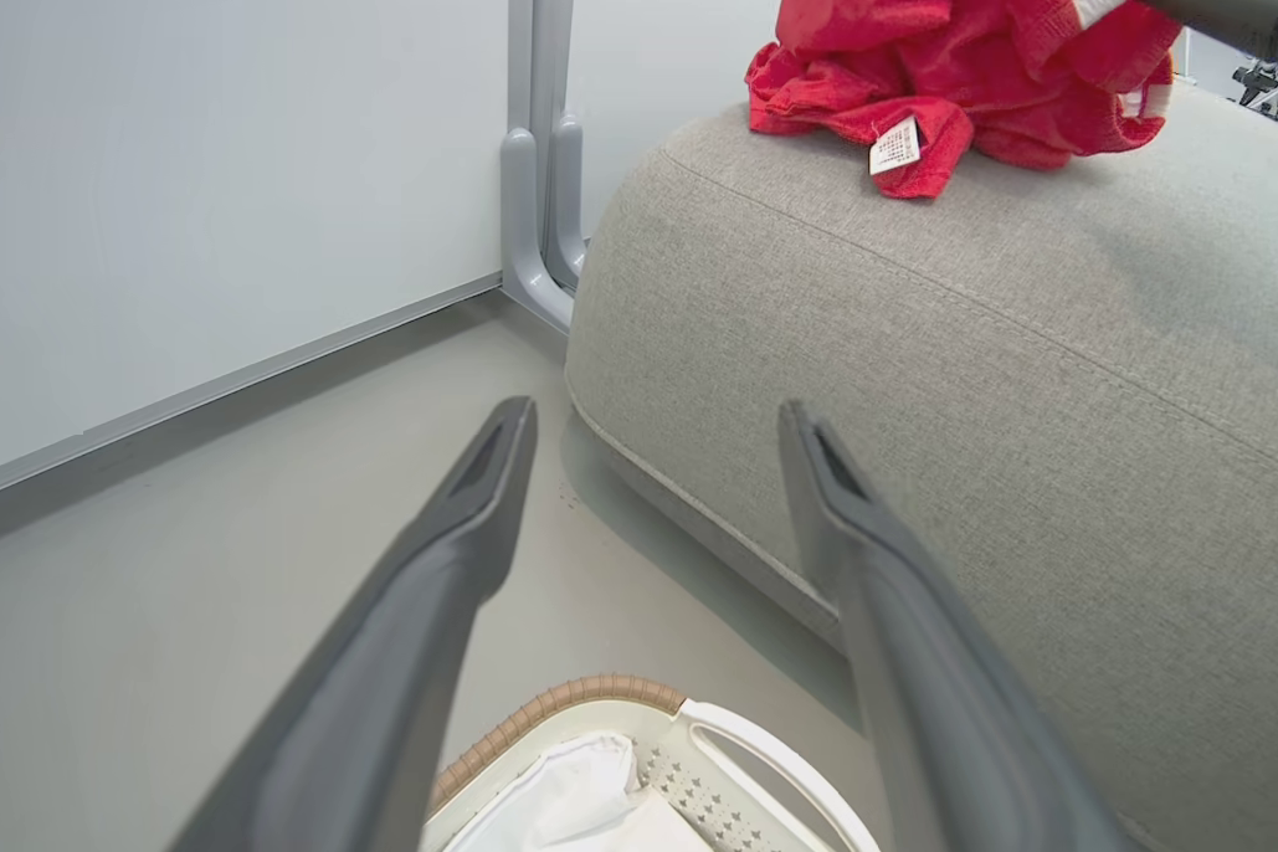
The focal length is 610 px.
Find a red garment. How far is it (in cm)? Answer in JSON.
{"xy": [1006, 49], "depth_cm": 31.1}
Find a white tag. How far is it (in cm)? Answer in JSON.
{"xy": [896, 152], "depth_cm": 32.7}
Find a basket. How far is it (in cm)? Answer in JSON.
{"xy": [675, 725], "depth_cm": 31.3}
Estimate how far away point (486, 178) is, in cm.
62.4
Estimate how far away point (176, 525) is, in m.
0.491
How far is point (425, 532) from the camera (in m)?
0.075
